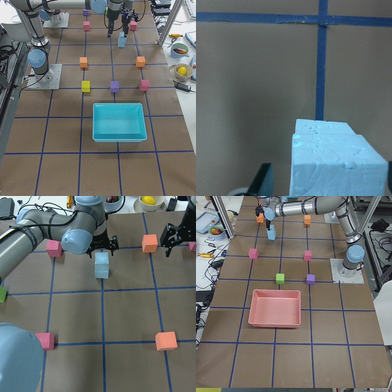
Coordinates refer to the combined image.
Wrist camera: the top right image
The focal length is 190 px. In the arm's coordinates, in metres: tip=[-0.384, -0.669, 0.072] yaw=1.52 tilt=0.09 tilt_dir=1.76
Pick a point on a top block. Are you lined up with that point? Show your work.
Top block: at (337, 163)
Where the gripper would land: (328, 166)
Gap right in the picture ≈ 0.001 m
Gap up in the picture ≈ 0.017 m
Picture right, in the arm's axes = (cos(yaw), sin(yaw)) = (cos(1.52), sin(1.52)) = (0.051, 0.999)
Picture up, in the arm's axes = (-sin(yaw), cos(yaw)) = (-0.999, 0.051)
Move = gap right · picture right + gap up · picture up = 0.001 · (0.051, 0.999) + 0.017 · (-0.999, 0.051) = (-0.017, 0.002) m
New position = tip + move = (-0.384, -0.669) + (-0.017, 0.002) = (-0.401, -0.667) m
Length of the move = √((-0.017)² + 0.002²) = 0.017 m
Lined up (within 0.02 m)? 0.017 < 0.02, so yes
